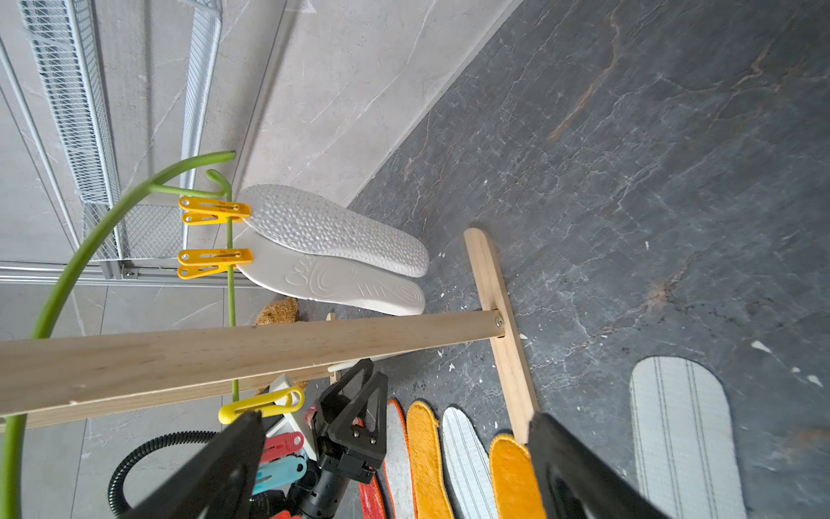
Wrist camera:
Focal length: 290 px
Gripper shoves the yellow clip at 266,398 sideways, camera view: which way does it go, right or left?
left
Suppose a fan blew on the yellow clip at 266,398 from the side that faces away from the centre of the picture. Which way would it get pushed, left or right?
right
